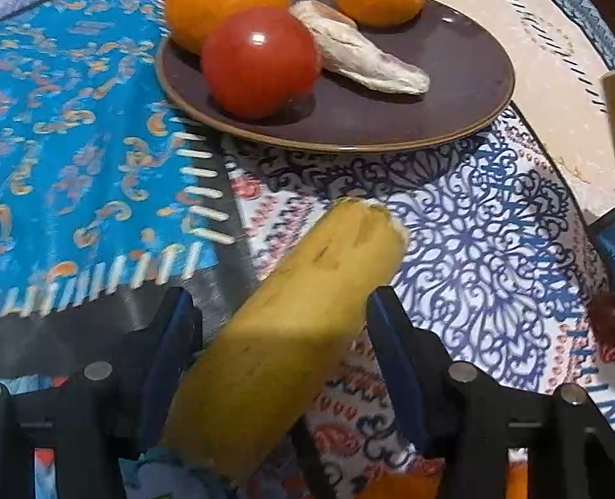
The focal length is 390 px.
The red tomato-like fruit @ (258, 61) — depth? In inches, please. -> roughly 5.3 inches
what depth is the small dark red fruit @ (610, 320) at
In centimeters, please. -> roughly 15.1 centimeters
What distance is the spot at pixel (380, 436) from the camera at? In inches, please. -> roughly 5.1 inches
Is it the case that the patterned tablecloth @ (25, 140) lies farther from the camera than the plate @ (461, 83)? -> no
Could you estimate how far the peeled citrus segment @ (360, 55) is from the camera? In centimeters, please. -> roughly 16.4 centimeters
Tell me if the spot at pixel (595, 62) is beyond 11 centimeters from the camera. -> yes
